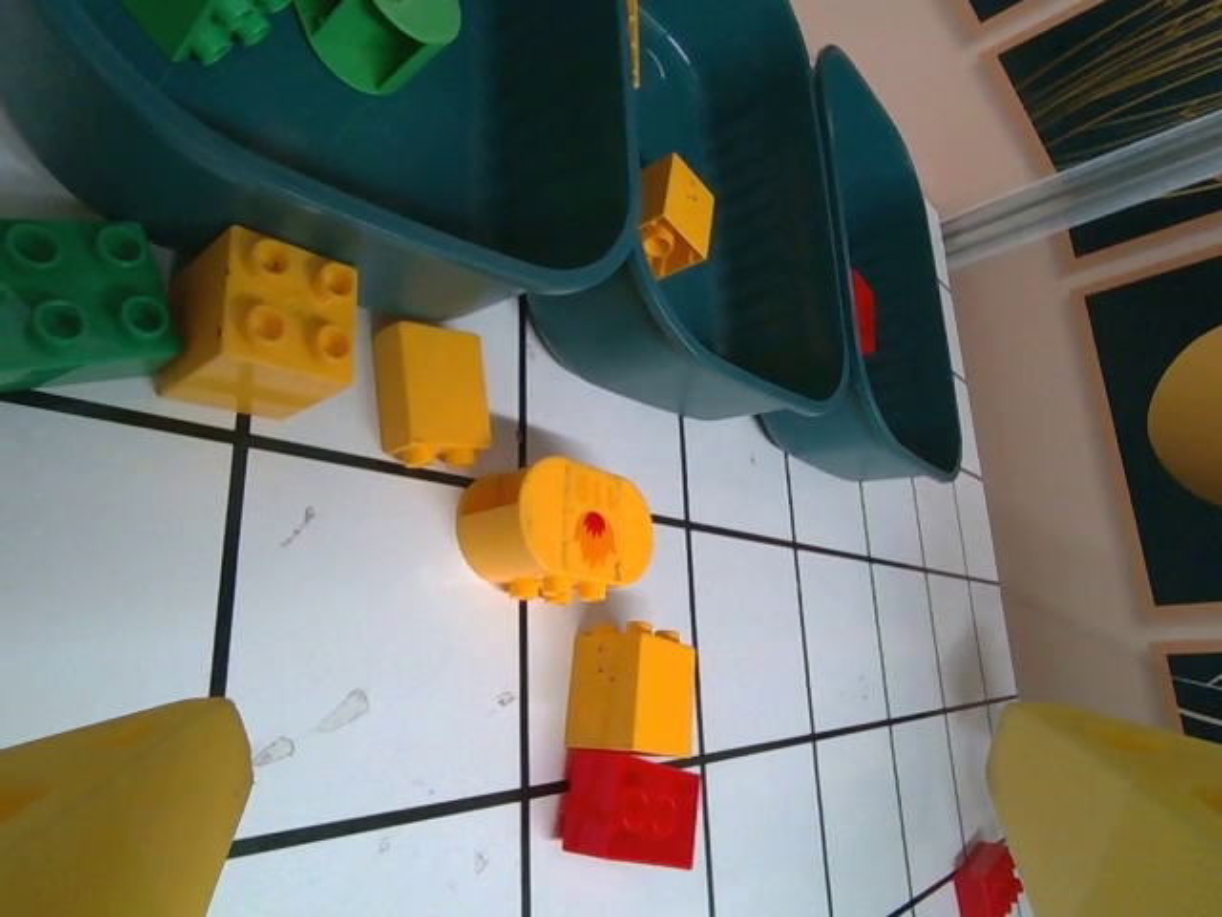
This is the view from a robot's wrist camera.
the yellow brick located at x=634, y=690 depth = 0.250 m
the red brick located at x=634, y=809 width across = 0.032 m
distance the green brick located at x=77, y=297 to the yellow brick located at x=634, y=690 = 0.188 m
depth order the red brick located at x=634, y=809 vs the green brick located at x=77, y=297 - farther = the red brick
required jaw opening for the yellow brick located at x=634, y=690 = 0.045 m
